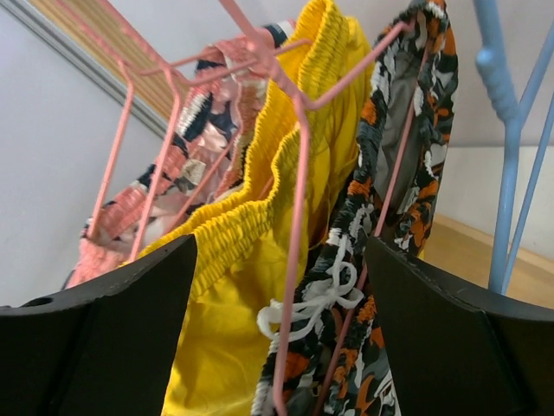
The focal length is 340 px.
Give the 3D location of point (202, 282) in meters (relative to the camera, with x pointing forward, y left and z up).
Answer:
(0.244, 0.056, -0.051)

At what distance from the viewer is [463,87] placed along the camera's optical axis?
501 millimetres

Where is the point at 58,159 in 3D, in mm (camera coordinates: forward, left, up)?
(736, 489, 116)

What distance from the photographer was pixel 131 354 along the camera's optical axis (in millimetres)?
82

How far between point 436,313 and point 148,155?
37.22 inches

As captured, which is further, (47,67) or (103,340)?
(47,67)

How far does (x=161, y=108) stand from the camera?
1.198 ft

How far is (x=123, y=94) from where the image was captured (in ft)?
2.679

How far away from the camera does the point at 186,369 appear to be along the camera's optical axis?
25.2 centimetres

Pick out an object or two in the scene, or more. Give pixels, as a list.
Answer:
- pink hanger (301, 173)

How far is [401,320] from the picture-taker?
0.097 metres

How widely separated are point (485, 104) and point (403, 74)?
358 millimetres

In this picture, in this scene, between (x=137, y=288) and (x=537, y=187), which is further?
(x=537, y=187)

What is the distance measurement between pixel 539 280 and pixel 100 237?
0.527m

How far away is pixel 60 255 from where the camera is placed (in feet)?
2.470

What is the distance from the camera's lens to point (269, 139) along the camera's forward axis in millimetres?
285

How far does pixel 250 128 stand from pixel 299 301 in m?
0.192
